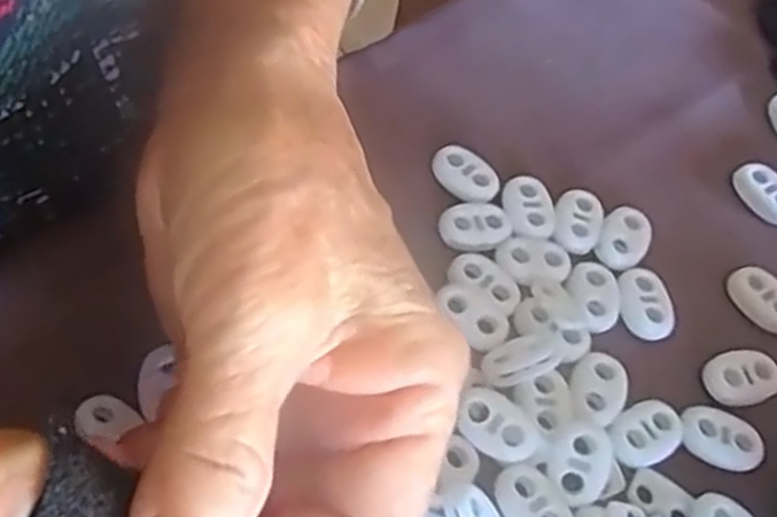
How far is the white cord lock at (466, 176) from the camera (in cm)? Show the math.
Edge pixels: (434, 154), (496, 195)
True size ≈ 2.3 cm
Size in pixels = sqrt((496 - 434)^2 + (195 - 154)^2) = 74 px
Focal length ≈ 830 px
Depth = focal length * true size / size in pixels = 830 * 2.3 / 74 = 25.8 cm
